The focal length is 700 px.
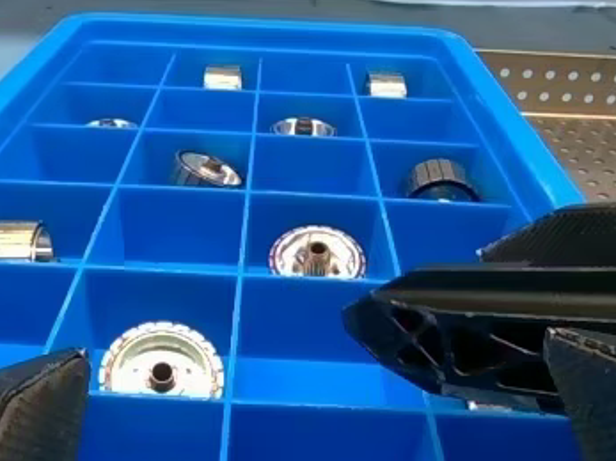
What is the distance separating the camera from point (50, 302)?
0.223 m

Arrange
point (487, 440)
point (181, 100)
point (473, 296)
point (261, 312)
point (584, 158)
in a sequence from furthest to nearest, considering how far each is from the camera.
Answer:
point (584, 158), point (181, 100), point (261, 312), point (487, 440), point (473, 296)

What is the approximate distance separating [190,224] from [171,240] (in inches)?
0.43

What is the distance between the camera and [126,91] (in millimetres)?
349

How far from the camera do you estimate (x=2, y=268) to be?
21.6 centimetres

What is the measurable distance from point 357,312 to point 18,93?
0.670 ft

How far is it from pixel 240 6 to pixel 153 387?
49.0 cm

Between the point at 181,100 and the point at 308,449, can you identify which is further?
the point at 181,100

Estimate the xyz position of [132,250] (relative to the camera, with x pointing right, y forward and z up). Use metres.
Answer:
(-0.070, 0.276, -0.008)

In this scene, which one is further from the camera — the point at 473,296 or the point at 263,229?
the point at 263,229

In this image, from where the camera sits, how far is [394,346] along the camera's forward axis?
15.4 cm

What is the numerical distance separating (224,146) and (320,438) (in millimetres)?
162

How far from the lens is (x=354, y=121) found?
0.355m

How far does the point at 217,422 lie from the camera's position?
180 millimetres

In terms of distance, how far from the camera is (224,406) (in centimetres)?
17.7

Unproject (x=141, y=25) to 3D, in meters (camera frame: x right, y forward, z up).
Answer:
(-0.093, 0.390, 0.114)

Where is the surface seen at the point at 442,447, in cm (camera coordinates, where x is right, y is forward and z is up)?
(3.5, 18.5, -5.8)

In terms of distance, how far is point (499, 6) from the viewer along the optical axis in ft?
2.206

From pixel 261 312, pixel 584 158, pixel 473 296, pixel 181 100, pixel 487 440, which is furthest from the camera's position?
pixel 584 158

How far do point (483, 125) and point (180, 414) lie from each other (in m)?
0.202

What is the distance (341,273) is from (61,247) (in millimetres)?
111

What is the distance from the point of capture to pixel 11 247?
0.230 meters

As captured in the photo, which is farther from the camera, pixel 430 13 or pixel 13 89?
pixel 430 13
